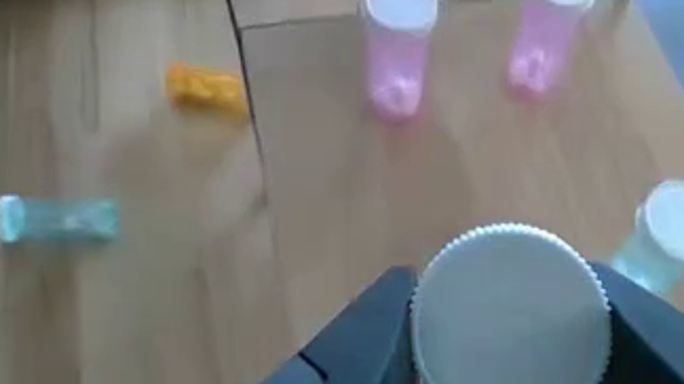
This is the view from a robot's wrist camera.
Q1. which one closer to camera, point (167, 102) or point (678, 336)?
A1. Point (678, 336) sits closer.

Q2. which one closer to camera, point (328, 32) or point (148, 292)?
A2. Point (328, 32) sits closer.

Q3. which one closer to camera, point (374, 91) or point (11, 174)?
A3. Point (374, 91) sits closer.

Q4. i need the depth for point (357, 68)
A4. 306 mm, roughly.

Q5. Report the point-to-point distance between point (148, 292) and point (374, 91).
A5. Roughly 202 mm in a straight line.

